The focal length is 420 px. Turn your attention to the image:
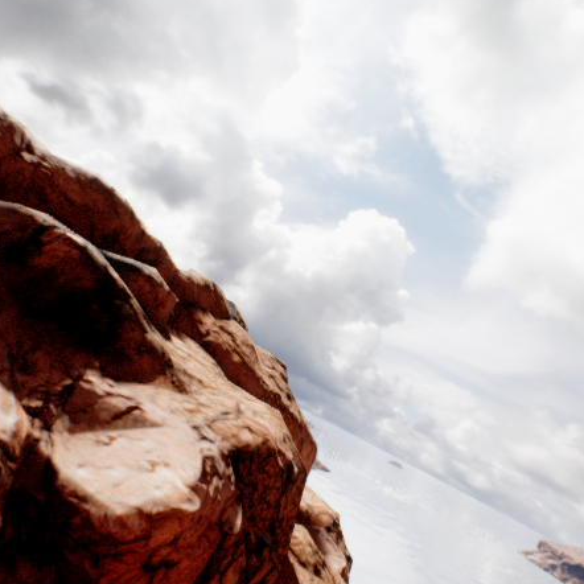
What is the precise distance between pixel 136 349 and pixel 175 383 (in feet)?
8.50

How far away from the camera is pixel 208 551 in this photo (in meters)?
15.4

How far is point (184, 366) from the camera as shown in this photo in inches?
909

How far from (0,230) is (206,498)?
1405 cm

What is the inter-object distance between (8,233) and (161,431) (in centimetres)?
1085

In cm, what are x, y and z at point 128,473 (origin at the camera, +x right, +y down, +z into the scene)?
(-549, 611, 1399)

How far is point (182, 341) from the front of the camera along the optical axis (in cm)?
2892

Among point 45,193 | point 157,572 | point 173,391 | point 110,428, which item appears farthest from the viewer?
point 45,193

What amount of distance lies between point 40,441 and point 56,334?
5.23m

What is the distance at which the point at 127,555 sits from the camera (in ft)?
40.5

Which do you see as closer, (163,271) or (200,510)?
(200,510)

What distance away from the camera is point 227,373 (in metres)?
32.7

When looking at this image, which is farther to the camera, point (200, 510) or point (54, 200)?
point (54, 200)

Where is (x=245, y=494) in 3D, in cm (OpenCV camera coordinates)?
(-210, 894, 1835)

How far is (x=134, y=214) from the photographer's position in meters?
27.1

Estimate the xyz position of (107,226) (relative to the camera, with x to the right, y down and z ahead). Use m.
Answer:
(-11.02, -3.83, 25.19)

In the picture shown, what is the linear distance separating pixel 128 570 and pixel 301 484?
1191 centimetres

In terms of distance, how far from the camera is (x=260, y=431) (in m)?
21.2

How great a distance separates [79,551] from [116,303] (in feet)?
36.9

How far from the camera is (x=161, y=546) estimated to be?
13.2 meters

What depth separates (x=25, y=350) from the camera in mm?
15552

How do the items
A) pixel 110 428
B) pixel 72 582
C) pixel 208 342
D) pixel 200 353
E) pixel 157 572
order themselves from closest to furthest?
1. pixel 72 582
2. pixel 157 572
3. pixel 110 428
4. pixel 200 353
5. pixel 208 342

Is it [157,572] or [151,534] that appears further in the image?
[157,572]
